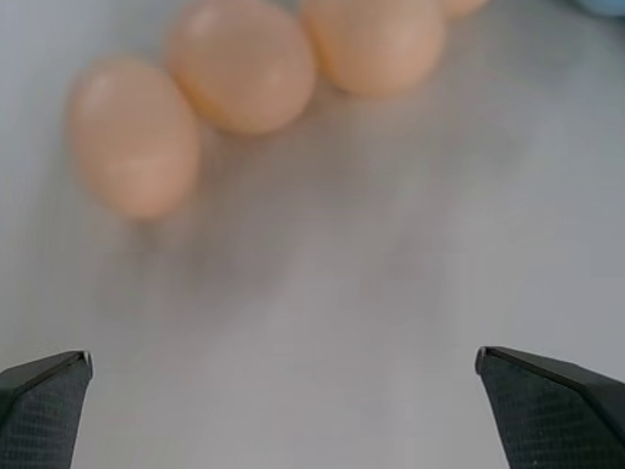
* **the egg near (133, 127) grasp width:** 4 cm.
